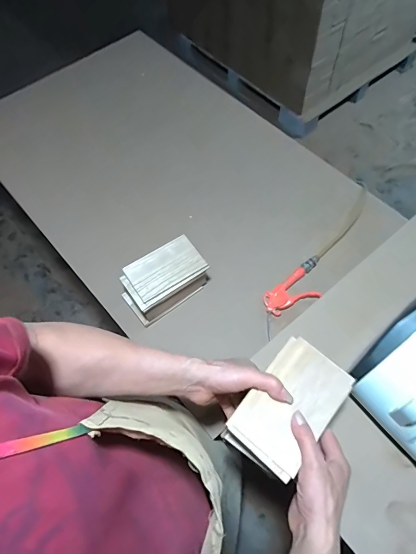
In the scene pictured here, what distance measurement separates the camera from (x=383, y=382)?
52.8cm

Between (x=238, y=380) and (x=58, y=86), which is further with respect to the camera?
(x=58, y=86)

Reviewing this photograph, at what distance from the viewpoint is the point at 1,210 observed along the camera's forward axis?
1934 millimetres

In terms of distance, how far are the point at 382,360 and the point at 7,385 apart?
1.593 feet

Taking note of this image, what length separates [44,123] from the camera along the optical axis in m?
1.328

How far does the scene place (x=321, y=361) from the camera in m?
0.520

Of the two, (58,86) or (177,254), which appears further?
(58,86)

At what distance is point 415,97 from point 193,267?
236.3 cm

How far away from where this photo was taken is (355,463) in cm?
57.8

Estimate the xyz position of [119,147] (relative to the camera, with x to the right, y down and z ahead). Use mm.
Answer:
(-357, -522, 1495)

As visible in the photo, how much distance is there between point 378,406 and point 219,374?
0.249m

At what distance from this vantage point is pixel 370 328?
66.4cm

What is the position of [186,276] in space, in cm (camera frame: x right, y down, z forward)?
(-4.7, -0.1, 80.2)

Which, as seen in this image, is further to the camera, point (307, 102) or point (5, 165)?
point (307, 102)

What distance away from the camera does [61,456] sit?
24.0 centimetres

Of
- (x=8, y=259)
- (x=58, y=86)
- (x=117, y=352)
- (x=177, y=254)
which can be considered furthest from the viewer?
(x=8, y=259)

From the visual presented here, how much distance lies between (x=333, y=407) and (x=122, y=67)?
1327 millimetres

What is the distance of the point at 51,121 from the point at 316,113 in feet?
4.981

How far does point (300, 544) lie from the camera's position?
0.406m

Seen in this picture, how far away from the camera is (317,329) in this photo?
66.6cm

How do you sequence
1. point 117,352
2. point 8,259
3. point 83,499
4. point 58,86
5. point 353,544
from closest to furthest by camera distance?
point 83,499
point 117,352
point 353,544
point 58,86
point 8,259

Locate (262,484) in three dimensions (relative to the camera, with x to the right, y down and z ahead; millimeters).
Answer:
(196, 744, 1289)

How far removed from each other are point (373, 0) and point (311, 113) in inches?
22.42
